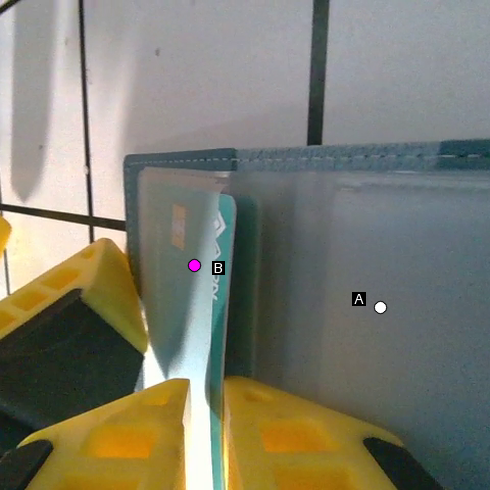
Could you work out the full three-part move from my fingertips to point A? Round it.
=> right by 4cm, up by 2cm and forward by 0cm
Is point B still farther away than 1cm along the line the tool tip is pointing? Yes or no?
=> yes
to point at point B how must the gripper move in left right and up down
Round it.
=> left by 0cm and up by 2cm
